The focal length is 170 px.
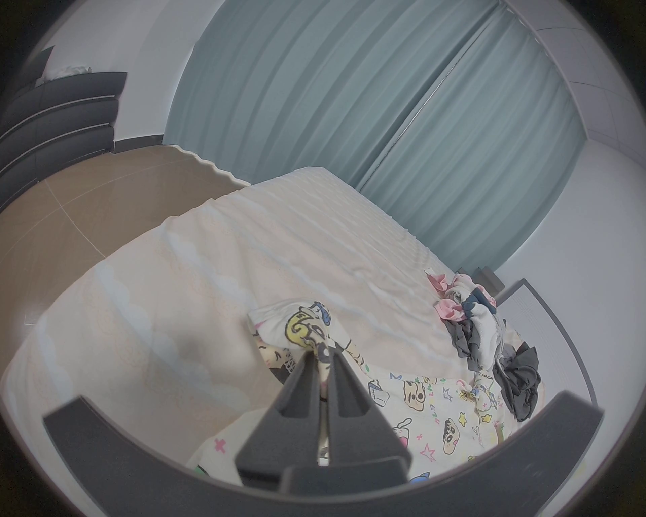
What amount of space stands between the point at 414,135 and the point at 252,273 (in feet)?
4.098

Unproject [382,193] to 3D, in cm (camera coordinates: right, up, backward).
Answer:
(41.2, 44.9, -112.9)

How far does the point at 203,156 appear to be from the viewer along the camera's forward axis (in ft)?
3.631

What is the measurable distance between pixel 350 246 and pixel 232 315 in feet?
0.882

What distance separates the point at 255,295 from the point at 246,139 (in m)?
1.328

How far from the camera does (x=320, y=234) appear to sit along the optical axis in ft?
1.052

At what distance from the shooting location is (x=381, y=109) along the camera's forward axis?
0.836 meters

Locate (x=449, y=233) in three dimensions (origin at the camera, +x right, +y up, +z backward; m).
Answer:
(1.037, 0.201, -1.229)

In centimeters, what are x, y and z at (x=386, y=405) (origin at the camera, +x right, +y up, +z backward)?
(5.9, -13.4, -12.5)

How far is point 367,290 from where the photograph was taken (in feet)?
0.884

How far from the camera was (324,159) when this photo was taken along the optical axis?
3.502 ft

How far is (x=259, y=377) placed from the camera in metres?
0.104

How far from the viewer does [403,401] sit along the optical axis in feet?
0.449

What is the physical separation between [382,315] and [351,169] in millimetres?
1082

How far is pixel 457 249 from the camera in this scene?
130.7cm

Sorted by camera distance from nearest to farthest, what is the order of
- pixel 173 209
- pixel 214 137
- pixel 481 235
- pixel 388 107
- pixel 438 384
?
1. pixel 438 384
2. pixel 173 209
3. pixel 388 107
4. pixel 214 137
5. pixel 481 235

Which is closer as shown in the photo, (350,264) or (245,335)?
(245,335)

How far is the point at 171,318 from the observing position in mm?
100

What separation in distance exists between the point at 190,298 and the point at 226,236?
0.093 meters

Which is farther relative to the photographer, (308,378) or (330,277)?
(330,277)

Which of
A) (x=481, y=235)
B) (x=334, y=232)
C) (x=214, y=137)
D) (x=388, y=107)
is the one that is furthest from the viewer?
(x=481, y=235)

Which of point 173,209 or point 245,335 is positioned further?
point 173,209

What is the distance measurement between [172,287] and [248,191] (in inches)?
9.50
